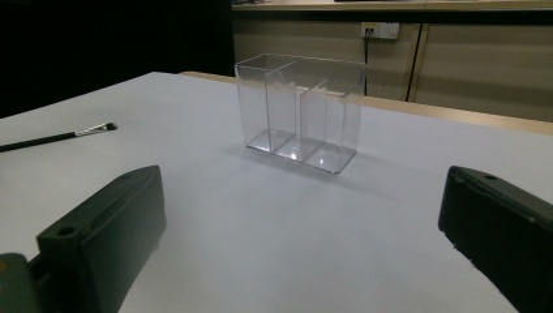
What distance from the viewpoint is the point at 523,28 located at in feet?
3.632

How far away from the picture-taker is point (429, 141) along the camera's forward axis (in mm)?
341

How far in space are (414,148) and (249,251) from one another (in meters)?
0.229

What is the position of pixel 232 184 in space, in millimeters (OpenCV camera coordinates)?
(-44, 29, 290)

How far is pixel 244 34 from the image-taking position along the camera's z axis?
5.657ft

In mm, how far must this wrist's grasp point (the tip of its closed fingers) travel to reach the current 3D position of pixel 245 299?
116

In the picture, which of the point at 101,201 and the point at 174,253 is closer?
the point at 101,201

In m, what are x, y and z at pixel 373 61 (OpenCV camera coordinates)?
(0.498, -0.479, 1.441)

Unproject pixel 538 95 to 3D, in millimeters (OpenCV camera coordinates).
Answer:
(1093, -251, 1175)

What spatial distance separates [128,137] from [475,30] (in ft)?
4.615

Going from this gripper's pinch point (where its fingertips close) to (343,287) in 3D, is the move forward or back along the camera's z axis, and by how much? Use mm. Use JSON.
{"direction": "forward", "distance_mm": 75}

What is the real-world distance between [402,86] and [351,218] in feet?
4.560

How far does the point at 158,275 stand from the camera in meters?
0.202

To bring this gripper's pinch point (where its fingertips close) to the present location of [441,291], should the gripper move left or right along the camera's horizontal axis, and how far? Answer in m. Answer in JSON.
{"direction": "right", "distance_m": 0.097}

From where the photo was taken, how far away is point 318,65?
0.309 meters

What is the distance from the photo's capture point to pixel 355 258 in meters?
0.205

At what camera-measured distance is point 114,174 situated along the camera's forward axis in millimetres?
317

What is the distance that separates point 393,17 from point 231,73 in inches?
31.80

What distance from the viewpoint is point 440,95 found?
1369mm

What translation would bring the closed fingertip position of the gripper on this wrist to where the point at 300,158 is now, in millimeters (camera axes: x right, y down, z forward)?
(18, -4, 198)

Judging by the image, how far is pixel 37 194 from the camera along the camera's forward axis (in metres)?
0.291

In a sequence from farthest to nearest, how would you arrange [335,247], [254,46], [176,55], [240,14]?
1. [254,46]
2. [240,14]
3. [176,55]
4. [335,247]

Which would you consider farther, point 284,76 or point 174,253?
point 284,76

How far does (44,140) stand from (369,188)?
0.432 meters

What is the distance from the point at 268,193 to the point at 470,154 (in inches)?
9.07

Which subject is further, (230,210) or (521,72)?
(521,72)

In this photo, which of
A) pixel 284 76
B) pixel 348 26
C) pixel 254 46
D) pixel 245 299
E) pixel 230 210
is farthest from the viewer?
pixel 254 46
